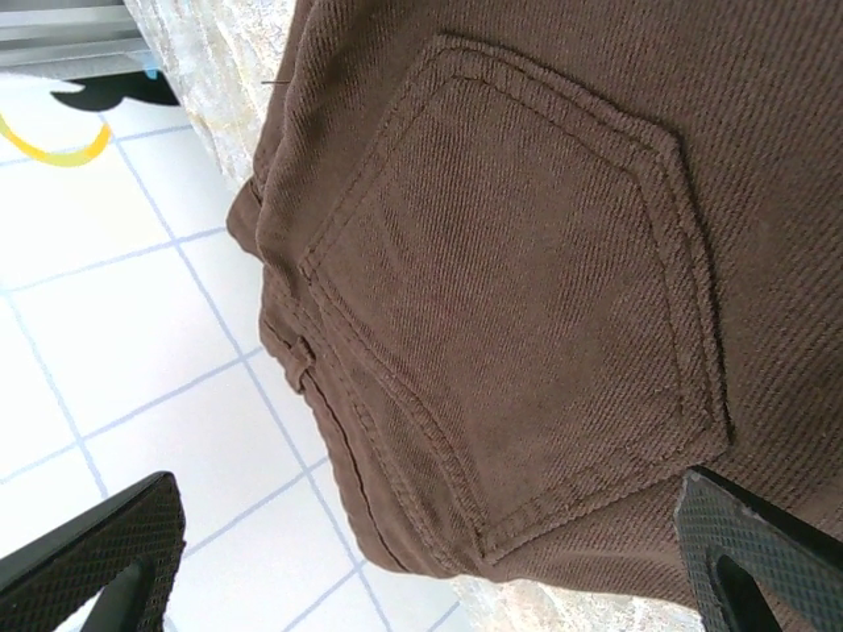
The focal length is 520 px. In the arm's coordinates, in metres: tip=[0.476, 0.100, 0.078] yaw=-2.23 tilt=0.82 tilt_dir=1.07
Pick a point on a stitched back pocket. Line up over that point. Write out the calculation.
Stitched back pocket: at (528, 303)
Going straight down, the gripper lands at: (583, 374)
Error right in the image ≈ -0.018 m
Error up in the image ≈ 0.012 m
Image right, in the arm's axes = (cos(yaw), sin(yaw)) = (cos(-2.23), sin(-2.23)) = (-0.612, -0.790)
Image up, in the arm's axes = (-sin(yaw), cos(yaw)) = (0.790, -0.612)
Move = error right · image right + error up · image up = -0.018 · (-0.612, -0.790) + 0.012 · (0.790, -0.612) = (0.020, 0.007) m
Goal = tip + move = (0.476, 0.100) + (0.020, 0.007) = (0.496, 0.107) m
Distance to move = √(0.020² + 0.007²) = 0.021 m
Lined up before moving (within 0.02 m)? 0.021 ≥ 0.02, so no
